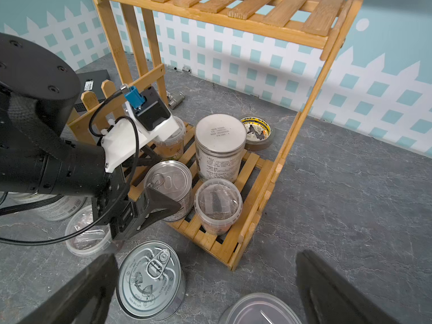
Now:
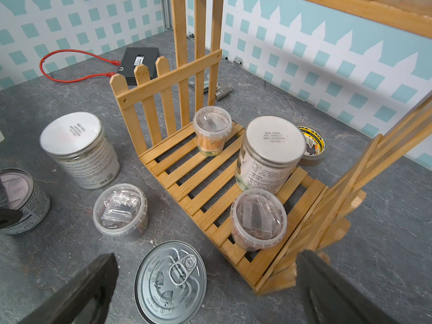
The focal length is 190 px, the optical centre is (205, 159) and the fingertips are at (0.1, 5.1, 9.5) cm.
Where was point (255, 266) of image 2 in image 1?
[226, 246]
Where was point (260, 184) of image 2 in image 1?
[218, 174]
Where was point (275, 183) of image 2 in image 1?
[230, 170]
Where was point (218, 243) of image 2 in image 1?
[191, 236]
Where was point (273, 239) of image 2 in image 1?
[232, 217]
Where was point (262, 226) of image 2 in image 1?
[222, 209]
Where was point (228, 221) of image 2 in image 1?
[197, 214]
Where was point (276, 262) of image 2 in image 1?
[242, 237]
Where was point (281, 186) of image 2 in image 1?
[238, 172]
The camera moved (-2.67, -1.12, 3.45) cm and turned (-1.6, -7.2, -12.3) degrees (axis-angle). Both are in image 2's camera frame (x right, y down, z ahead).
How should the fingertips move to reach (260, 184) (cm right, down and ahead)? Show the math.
In image 1: (218, 174)
Lens distortion: small
Corrected for the turn = (218, 174) rotated by (1.6, 7.2, 12.3) degrees = (239, 174)
Parallax in x = 239 - 260 = -21 px
Pixels from centre = 239 - 205 = 34 px
Depth = (focal length * move right - pixels from centre * move ahead) / parallax = (190 * (-2.67) - 34 * 3.45) / (-21) = (-507.3 - 117.3) / (-21) = -624.6 / (-21) = 29.7 cm
Right of the camera ~ 8.6 cm
Down from the camera ~ 3.6 cm
From the fingertips = (right, down, depth) - fingertips = (8.6, 3.6, 29.7) - (0.1, 5.1, 9.5) = (8.5, -1.5, 20.2) cm
Is that point where the fingertips would close? no
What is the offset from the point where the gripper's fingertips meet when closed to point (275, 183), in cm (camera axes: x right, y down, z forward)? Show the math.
In image 1: (230, 170)
Lens distortion: small
Corrected for the turn = (230, 170) rotated by (1.6, 7.2, 12.3) degrees = (252, 173)
Parallax in x = 252 - 275 = -23 px
Pixels from centre = 252 - 205 = 47 px
Depth = (focal length * move right - pixels from centre * move ahead) / parallax = (190 * (-2.67) - 47 * 3.45) / (-23) = (-507.3 - 162.15) / (-23) = -669.45 / (-23) = 29.1 cm
Right of the camera ~ 10.6 cm
Down from the camera ~ 3.4 cm
From the fingertips = (right, down, depth) - fingertips = (10.6, 3.4, 29.1) - (0.1, 5.1, 9.5) = (10.5, -1.7, 19.6) cm
Is that point where the fingertips would close? no
